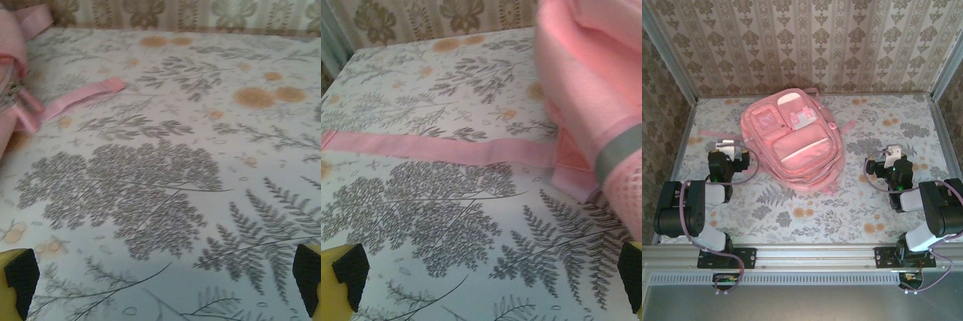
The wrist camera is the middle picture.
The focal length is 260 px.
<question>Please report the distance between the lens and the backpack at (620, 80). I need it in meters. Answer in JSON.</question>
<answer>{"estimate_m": 0.123}</answer>
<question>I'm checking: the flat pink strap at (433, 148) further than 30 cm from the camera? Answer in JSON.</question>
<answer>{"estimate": false}</answer>
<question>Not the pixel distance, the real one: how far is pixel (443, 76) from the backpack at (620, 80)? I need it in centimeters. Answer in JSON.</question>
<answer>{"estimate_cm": 23.4}</answer>
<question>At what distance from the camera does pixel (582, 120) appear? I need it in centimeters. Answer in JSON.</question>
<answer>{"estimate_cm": 11.7}</answer>
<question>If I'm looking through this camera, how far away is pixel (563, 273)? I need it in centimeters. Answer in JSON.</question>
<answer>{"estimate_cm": 15.2}</answer>
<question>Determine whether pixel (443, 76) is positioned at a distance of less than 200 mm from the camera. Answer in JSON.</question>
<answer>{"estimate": false}</answer>
